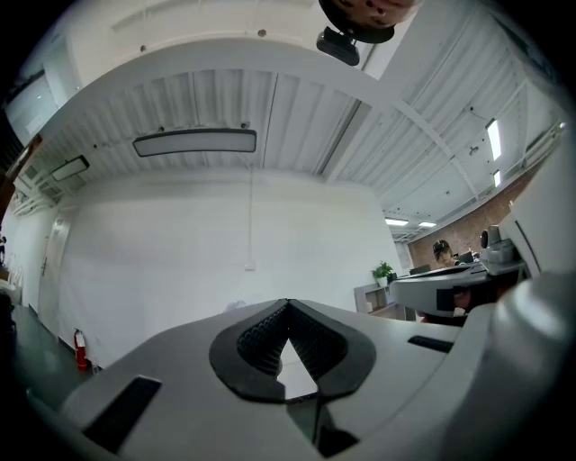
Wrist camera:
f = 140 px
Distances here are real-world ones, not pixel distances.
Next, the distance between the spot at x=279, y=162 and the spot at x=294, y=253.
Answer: Straight line: 3.9 feet.
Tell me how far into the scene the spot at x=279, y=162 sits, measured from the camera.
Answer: The depth is 5.5 feet.
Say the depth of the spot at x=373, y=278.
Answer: The spot at x=373, y=278 sits about 4.6 feet away.
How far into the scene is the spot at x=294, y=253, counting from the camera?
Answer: About 4.3 feet.
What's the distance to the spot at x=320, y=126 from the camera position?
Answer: 4.1 feet.
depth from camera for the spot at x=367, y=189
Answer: The camera is 7.0 feet from the spot at x=367, y=189.
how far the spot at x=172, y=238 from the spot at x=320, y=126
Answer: Around 6.3 feet.
